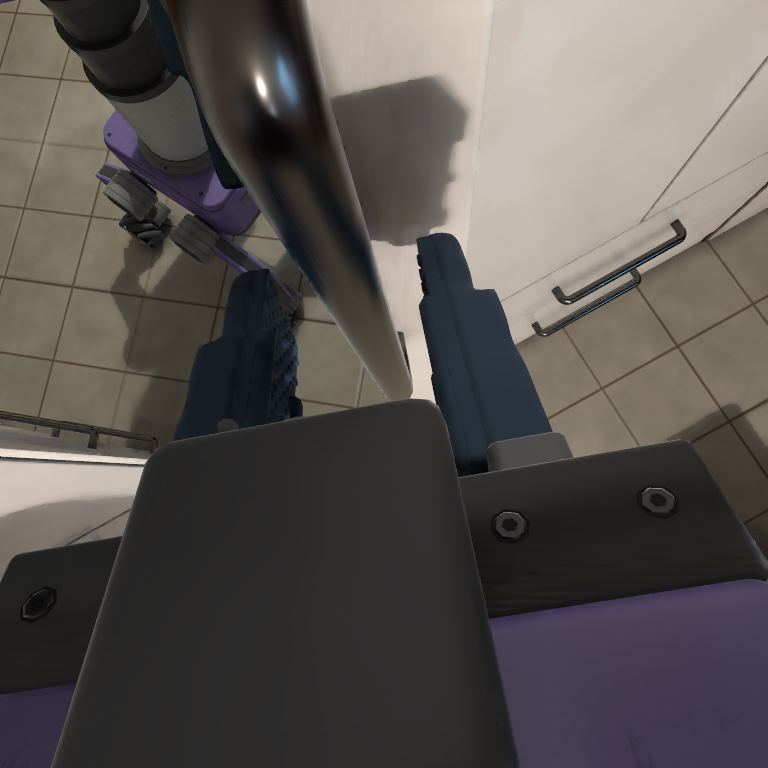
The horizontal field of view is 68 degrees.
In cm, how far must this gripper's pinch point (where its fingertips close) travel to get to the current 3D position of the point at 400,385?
7.9

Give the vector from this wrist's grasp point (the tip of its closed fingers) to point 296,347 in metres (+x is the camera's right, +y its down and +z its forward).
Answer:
(-0.016, 0.014, 0.004)

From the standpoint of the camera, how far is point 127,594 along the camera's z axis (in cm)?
4.6

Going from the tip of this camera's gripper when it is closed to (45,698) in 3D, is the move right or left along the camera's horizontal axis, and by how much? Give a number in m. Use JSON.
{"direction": "left", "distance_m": 0.029}

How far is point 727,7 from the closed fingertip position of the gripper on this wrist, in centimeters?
41.5

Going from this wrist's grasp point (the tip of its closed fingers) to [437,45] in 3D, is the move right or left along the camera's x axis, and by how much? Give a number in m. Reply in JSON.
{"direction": "right", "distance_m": 0.018}

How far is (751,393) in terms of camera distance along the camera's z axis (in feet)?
4.15

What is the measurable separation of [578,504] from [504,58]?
31.9 centimetres

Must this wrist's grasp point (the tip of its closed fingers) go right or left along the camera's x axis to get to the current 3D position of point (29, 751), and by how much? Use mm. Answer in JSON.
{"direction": "left", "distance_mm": 28}

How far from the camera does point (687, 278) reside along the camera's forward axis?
132.3cm

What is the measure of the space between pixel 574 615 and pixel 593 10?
0.36 metres

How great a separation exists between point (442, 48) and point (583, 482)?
0.269 ft

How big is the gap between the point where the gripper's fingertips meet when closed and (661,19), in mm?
348

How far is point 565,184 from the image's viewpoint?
540mm

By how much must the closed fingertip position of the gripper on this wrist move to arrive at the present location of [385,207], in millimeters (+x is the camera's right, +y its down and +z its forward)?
(9, -25, 2)

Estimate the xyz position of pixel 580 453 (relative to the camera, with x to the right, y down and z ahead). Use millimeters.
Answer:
(447, 158, 1280)

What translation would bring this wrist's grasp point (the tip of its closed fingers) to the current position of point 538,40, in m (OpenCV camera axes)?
(0.096, -0.169, 0.161)

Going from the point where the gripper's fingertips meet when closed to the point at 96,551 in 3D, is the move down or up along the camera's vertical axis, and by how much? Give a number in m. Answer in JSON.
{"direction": "down", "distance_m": 0.047}

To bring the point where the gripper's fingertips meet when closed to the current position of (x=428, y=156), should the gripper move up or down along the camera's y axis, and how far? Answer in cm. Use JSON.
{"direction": "up", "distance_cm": 3.1}

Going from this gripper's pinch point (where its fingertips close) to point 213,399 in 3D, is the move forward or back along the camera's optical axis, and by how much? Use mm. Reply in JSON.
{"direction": "back", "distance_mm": 45}
